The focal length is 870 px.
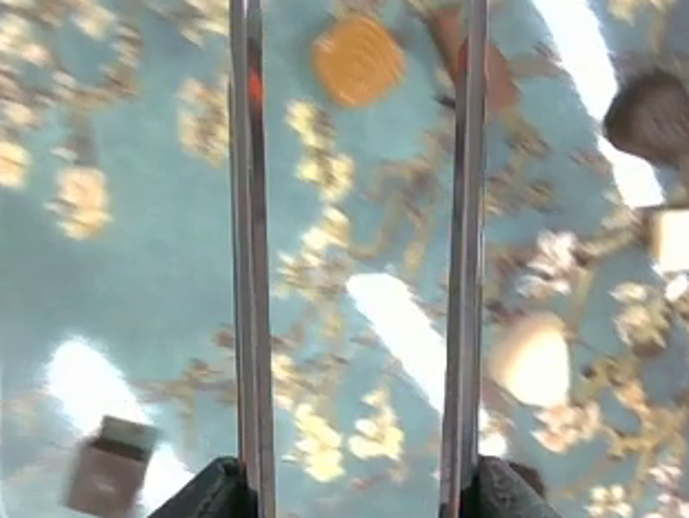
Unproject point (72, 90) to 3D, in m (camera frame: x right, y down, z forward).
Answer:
(-0.094, -0.057, 0.307)

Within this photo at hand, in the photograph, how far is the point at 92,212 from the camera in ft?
1.031

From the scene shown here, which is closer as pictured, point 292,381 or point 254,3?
point 254,3

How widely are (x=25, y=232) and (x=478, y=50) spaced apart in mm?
172

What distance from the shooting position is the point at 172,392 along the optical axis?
0.326 meters

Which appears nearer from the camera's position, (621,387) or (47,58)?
(47,58)

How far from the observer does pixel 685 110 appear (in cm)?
30.3

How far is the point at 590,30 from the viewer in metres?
0.310

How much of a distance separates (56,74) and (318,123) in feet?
0.299

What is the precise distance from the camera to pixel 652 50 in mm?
312

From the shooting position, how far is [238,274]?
317 millimetres

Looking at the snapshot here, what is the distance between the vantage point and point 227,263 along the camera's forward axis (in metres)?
0.318

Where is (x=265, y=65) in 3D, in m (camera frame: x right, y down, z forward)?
(-0.027, -0.065, 0.308)

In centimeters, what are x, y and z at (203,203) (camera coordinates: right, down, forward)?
(-5.0, -1.9, 31.5)

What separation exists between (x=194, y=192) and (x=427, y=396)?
115 mm

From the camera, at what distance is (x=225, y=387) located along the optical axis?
0.327 meters

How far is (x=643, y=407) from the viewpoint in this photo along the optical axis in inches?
13.24

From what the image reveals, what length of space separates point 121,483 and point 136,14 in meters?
0.165

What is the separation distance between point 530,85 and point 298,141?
8.3cm

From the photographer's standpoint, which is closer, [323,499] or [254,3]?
[254,3]

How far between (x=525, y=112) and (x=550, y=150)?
1.6 centimetres
